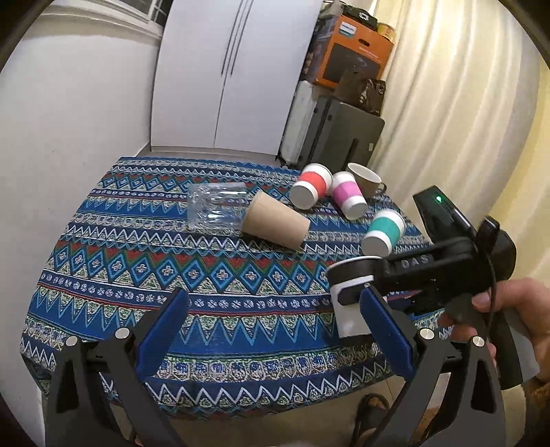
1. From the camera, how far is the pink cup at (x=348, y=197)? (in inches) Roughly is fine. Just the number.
16
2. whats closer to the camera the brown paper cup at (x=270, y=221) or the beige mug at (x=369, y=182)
brown paper cup
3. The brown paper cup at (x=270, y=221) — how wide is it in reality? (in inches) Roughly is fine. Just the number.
2
